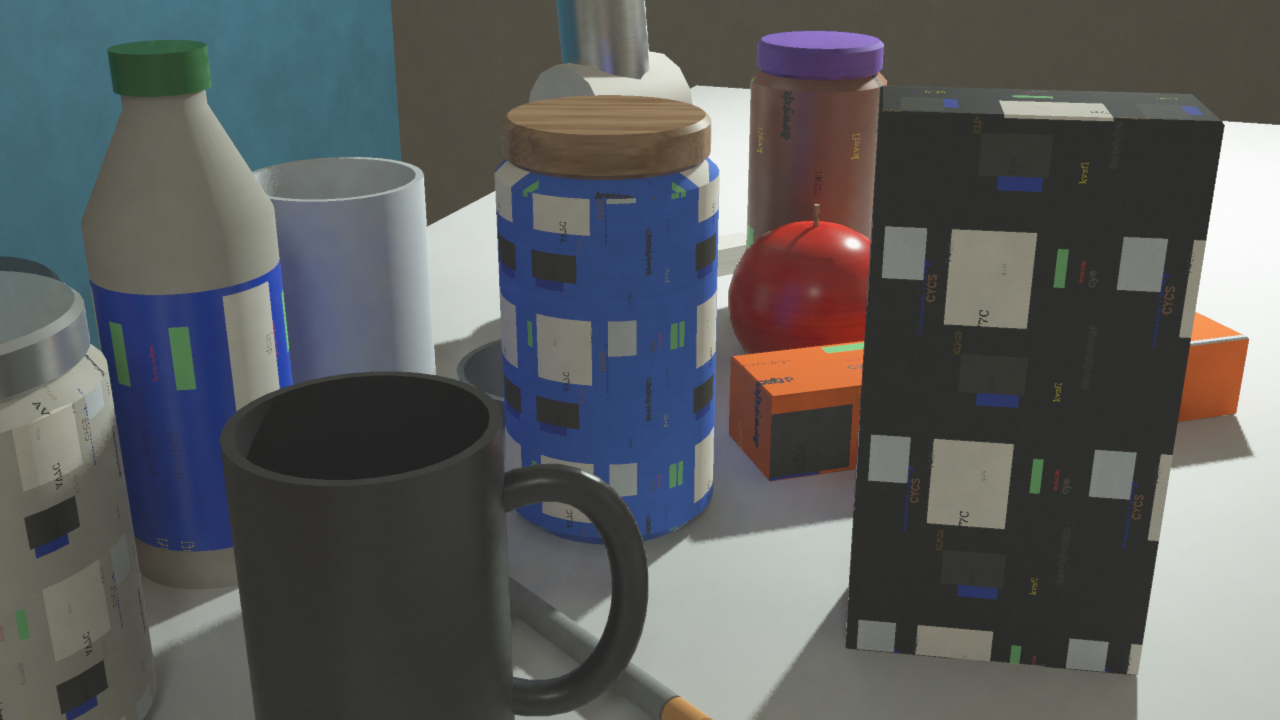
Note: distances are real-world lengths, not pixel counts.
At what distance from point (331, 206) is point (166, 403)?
0.363 feet

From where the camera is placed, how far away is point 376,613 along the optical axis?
12.41 inches

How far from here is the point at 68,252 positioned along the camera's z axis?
1071mm

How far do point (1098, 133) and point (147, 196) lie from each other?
0.283 meters

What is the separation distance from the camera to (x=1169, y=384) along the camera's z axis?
15.16 inches

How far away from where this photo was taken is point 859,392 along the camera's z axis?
1.777 feet

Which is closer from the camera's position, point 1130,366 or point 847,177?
point 1130,366

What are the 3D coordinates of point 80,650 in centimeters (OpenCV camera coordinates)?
(-14.9, 7.7, 36.3)

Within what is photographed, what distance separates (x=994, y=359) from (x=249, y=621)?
0.707 feet

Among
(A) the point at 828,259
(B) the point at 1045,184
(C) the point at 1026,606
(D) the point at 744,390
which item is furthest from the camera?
(A) the point at 828,259

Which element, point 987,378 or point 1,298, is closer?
point 1,298

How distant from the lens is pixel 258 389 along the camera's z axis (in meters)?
0.456

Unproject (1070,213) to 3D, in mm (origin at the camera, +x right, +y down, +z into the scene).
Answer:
(118, -40, 372)

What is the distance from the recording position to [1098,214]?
37.1 cm

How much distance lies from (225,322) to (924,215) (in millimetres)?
224

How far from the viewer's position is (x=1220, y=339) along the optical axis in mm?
588

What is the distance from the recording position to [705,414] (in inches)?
19.53
